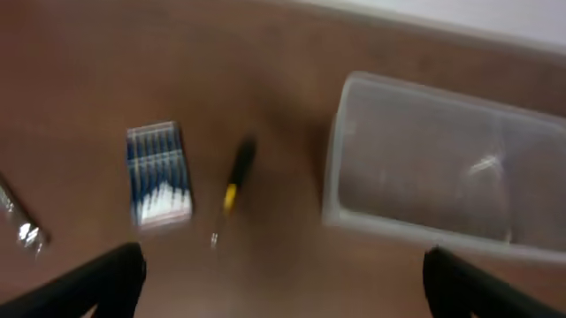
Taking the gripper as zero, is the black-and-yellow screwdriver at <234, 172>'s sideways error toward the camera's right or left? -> Left
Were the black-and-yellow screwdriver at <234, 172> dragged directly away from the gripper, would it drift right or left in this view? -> Left
